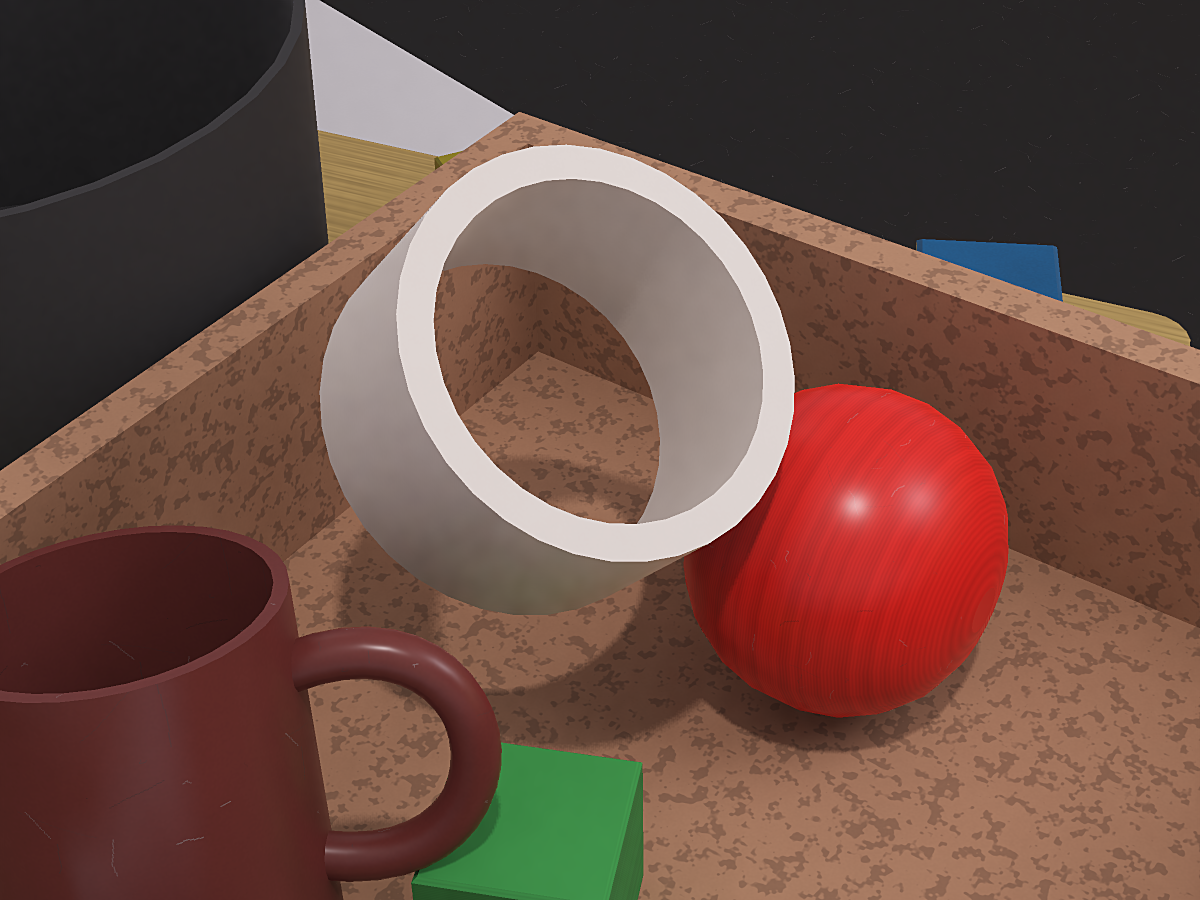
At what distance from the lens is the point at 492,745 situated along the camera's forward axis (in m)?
0.376

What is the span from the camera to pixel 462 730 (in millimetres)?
373

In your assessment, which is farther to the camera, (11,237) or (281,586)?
(11,237)

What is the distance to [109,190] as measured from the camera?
456 mm

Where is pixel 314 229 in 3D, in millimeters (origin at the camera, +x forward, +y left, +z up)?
(543, 79, 61)

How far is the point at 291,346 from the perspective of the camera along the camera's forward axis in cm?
48.8

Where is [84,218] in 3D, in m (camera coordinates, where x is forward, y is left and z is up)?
(0.456, 0.120, 0.054)

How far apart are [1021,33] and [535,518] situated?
2464 millimetres

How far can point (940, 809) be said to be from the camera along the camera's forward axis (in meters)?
0.450

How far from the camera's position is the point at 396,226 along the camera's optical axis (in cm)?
51.2

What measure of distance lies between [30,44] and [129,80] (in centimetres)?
3.3

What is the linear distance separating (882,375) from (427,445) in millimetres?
168

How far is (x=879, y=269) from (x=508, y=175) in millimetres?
124

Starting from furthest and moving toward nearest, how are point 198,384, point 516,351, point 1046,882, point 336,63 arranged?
point 336,63
point 516,351
point 198,384
point 1046,882

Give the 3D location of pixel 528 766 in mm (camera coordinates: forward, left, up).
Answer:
(410, 15, -66)

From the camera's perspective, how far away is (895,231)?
7.634 feet

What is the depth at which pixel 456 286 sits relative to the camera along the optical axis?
540mm

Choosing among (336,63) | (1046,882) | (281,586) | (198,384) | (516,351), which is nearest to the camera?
(281,586)

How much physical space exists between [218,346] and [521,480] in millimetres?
105

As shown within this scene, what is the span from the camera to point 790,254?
50.7 centimetres

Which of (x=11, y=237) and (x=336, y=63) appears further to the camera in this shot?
(x=336, y=63)

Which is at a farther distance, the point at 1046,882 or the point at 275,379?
the point at 275,379

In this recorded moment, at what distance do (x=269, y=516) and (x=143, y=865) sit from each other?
0.165 meters
